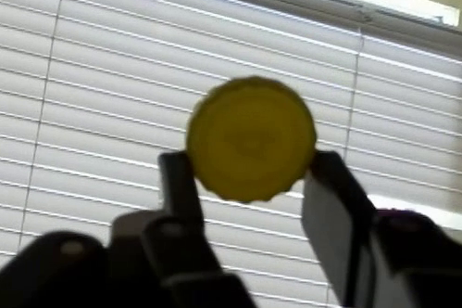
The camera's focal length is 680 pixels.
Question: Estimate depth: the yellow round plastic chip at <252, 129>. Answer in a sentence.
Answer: The camera sees the yellow round plastic chip at <252, 129> at a depth of 15.9 centimeters.

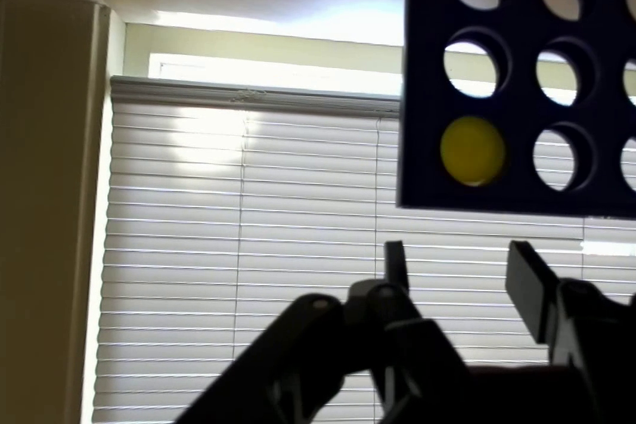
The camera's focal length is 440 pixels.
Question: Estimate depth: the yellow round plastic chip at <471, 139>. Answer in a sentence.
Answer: The camera sees the yellow round plastic chip at <471, 139> at a depth of 15.8 centimeters.

